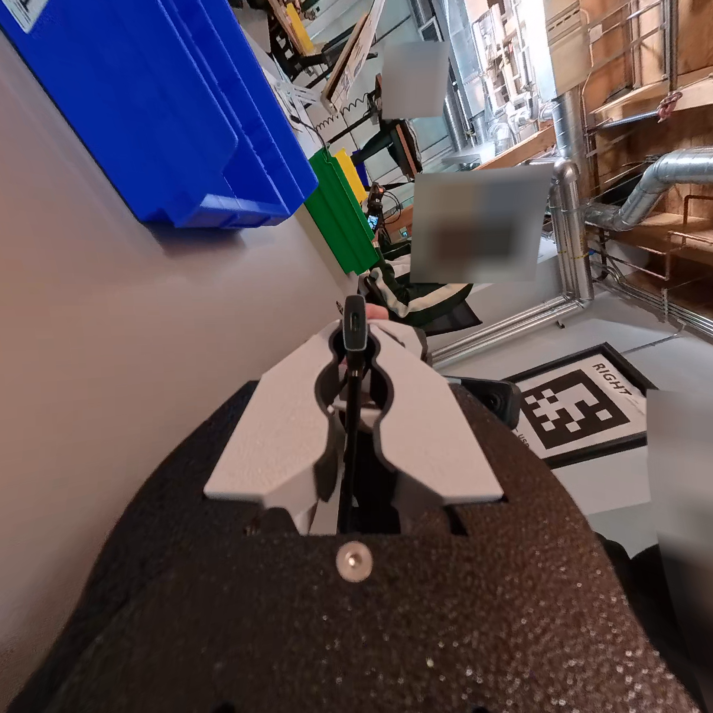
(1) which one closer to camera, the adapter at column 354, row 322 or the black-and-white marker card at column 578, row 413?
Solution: the adapter
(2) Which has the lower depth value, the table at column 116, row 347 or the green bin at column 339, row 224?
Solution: the table
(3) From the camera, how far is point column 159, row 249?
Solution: 9 inches
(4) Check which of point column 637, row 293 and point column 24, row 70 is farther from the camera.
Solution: point column 637, row 293
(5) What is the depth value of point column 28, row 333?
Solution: 5 inches
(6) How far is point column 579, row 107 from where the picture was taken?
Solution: 110 inches
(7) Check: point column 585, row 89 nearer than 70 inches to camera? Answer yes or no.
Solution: no
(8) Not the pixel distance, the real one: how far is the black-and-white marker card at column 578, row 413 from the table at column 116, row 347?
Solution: 30 inches
